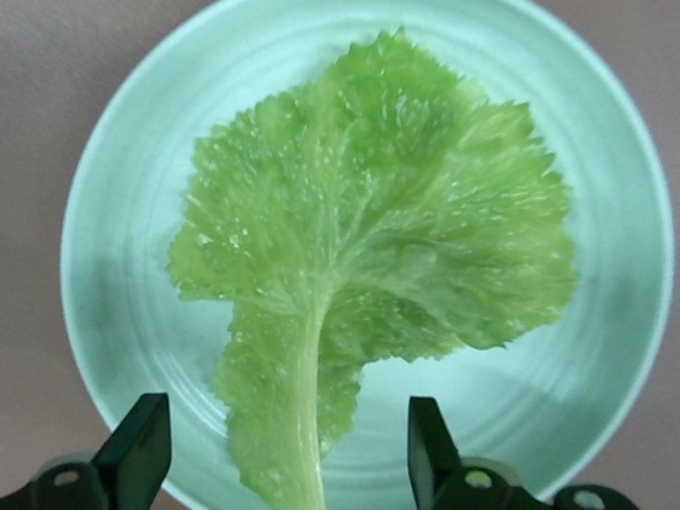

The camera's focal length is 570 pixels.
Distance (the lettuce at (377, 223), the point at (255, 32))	3 in.
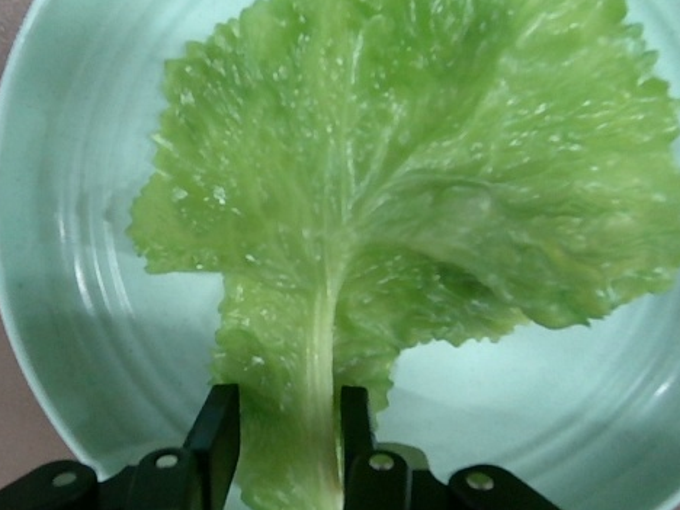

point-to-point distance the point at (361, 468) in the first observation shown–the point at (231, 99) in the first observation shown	6 in.
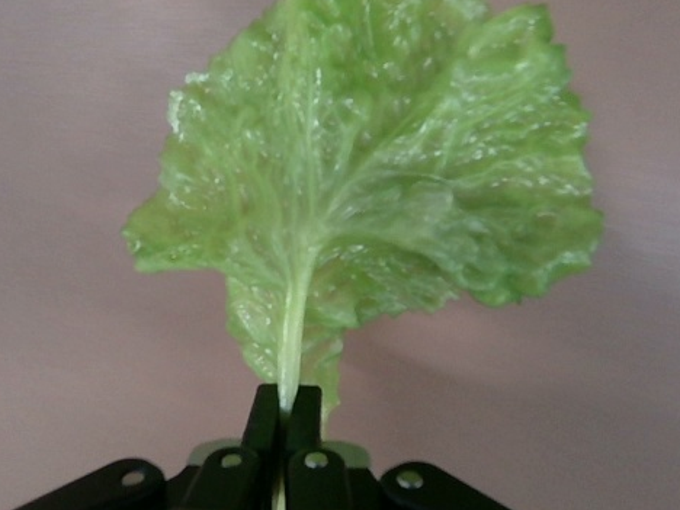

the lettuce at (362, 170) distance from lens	6 in.
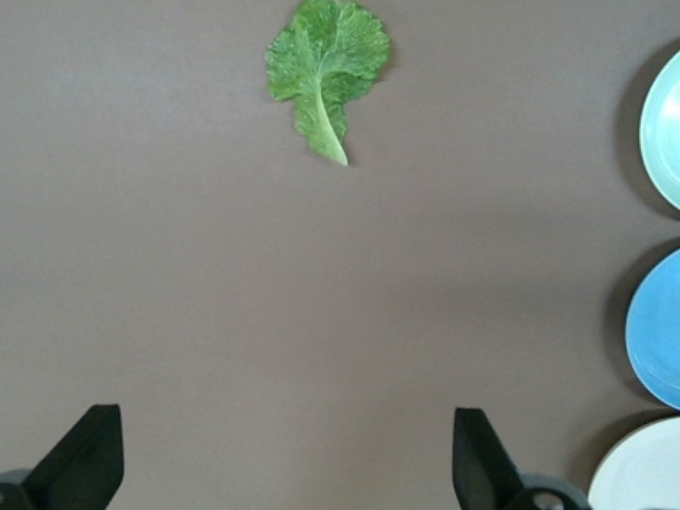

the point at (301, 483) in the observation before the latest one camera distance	4 in.
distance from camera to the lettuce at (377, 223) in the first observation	7 in.
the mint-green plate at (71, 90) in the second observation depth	5 in.
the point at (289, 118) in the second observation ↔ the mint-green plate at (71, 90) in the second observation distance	2 in.
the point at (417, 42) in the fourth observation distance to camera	23 in.
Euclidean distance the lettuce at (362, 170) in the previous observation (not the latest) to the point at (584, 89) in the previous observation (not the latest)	4 in.
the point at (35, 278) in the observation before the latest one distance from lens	9 in.
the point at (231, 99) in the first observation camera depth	7 in.
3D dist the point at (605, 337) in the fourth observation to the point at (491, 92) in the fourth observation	12 in.
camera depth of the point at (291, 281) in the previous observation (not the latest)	6 in.
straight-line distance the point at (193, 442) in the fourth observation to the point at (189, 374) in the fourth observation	3 in.
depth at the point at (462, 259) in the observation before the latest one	6 in.
